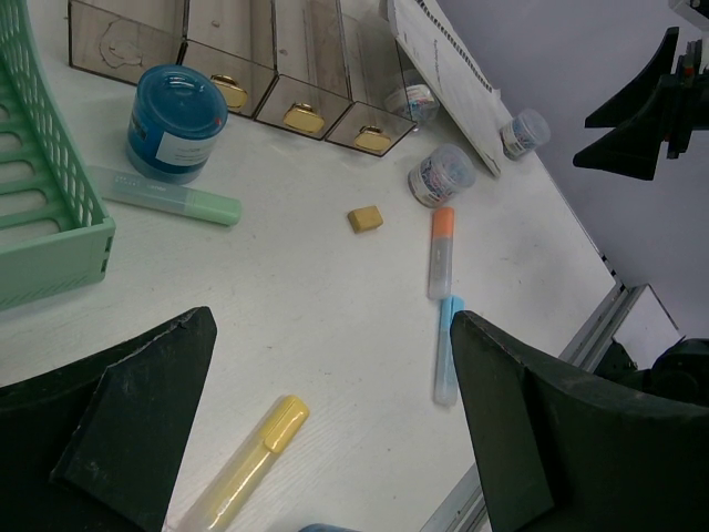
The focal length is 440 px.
Prompt: i need the depth for the green marker at pixel column 122, row 187
Response: ~32.7 centimetres.

Prompt: Is the blue-lidded jar at pixel column 178, row 119 more than 4.4 centimetres wide, edge to edge? True or false?
Response: True.

Prompt: Find the real distance, not the image one, between the blue-lidded jar at pixel column 178, row 119 and the yellow highlighter at pixel column 229, row 490.
Response: ~26.0 centimetres.

